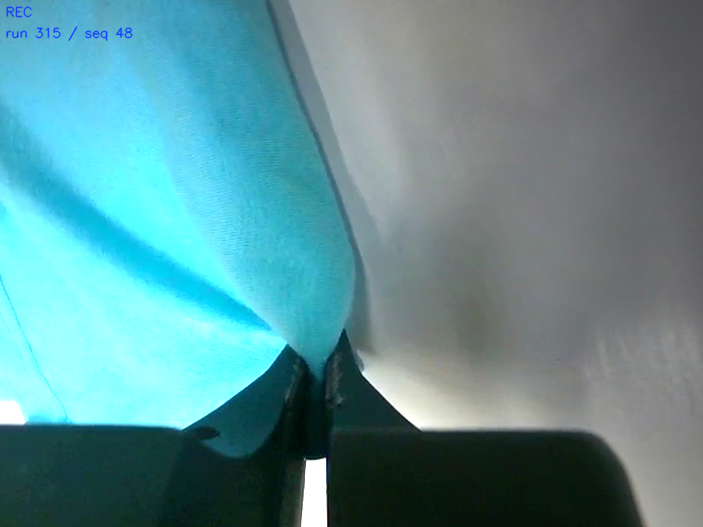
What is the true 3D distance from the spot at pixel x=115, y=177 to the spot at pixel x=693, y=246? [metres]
0.15

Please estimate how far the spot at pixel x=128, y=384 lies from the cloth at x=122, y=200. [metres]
0.08

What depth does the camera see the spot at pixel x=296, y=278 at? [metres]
0.13

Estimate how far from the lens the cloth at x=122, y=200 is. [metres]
0.16

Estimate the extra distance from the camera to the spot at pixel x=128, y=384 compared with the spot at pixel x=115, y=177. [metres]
0.04

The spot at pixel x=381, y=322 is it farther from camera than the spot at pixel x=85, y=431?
Yes

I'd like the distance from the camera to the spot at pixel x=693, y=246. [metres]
0.10

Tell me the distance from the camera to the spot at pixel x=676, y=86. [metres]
0.09

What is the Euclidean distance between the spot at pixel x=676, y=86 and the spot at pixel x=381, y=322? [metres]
0.09

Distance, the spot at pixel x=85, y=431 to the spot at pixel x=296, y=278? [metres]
0.10

